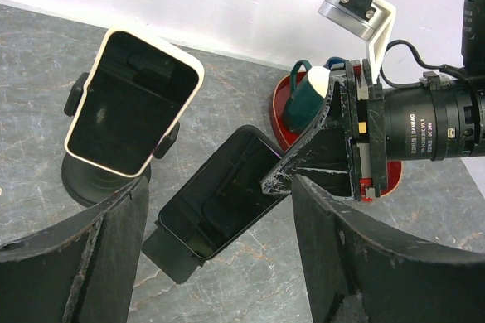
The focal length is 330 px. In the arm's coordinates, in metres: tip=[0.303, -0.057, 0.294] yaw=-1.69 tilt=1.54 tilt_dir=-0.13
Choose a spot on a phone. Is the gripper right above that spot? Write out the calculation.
Phone: at (143, 81)
Where the gripper would land: (131, 307)
Gap right in the image ~ -0.043 m, after correcting for the viewing angle (in raw pixels, the point is right of the landing spot)
Gap up in the image ~ 0.113 m
Image right, in the arm's axes = (cos(yaw), sin(yaw)) = (cos(-1.69), sin(-1.69)) = (-0.119, -0.993)
Image up, in the arm's axes = (-sin(yaw), cos(yaw)) = (0.993, -0.119)
Move = gap right * image right + gap up * image up = -0.043 * (-0.119, -0.993) + 0.113 * (0.993, -0.119) = (0.117, 0.029) m
New position = tip + move = (0.303, -0.057) + (0.117, 0.029) = (0.420, -0.028) m
Length of the move = sqrt(0.117**2 + 0.029**2) = 0.121 m
Lined up (within 0.02 m)? 0.121 >= 0.02, so no
